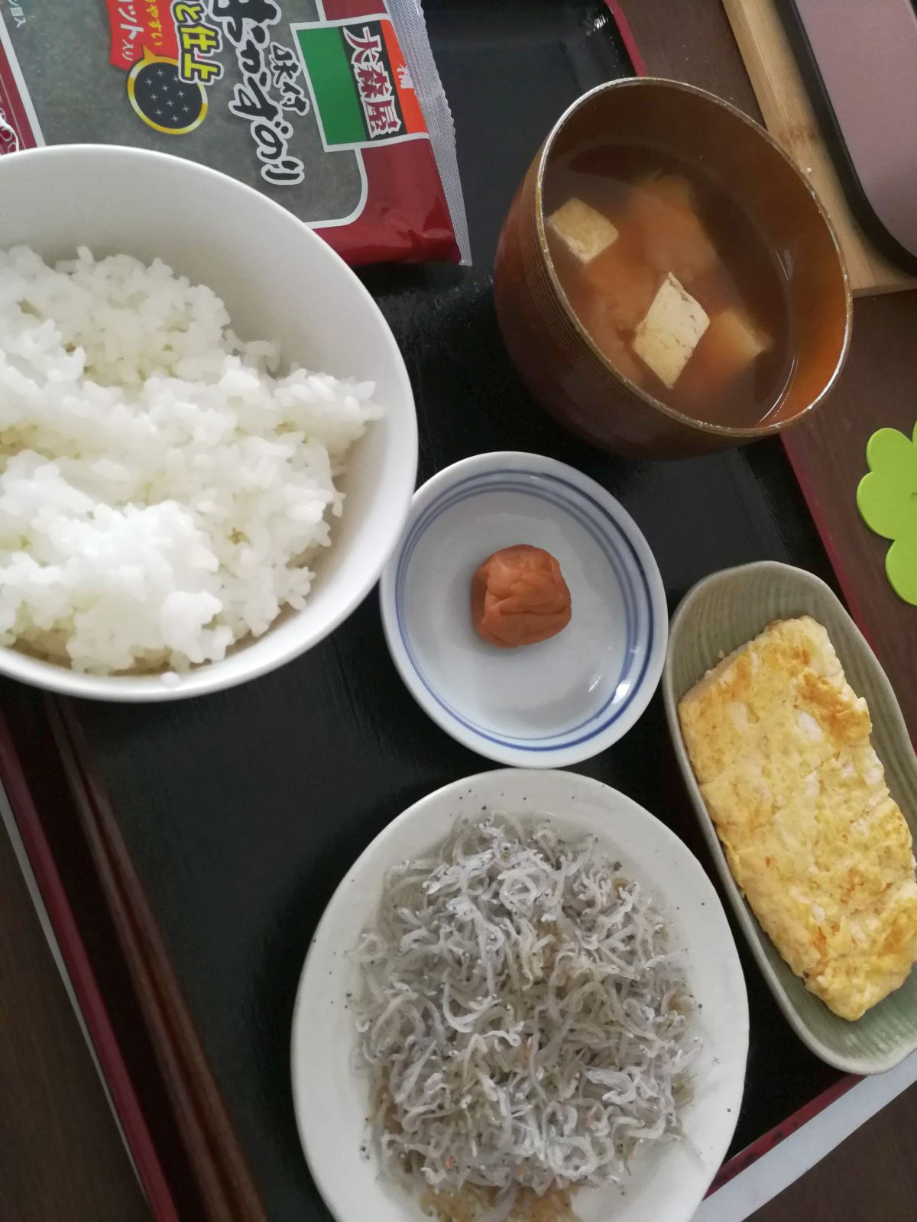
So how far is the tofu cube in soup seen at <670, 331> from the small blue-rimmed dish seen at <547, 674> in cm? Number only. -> 10.2
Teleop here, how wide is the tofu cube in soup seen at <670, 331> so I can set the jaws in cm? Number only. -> 1.7
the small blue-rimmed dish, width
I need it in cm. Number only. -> 9.0
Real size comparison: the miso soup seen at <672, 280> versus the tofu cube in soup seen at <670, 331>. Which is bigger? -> miso soup
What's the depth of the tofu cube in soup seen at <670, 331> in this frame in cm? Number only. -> 31.3
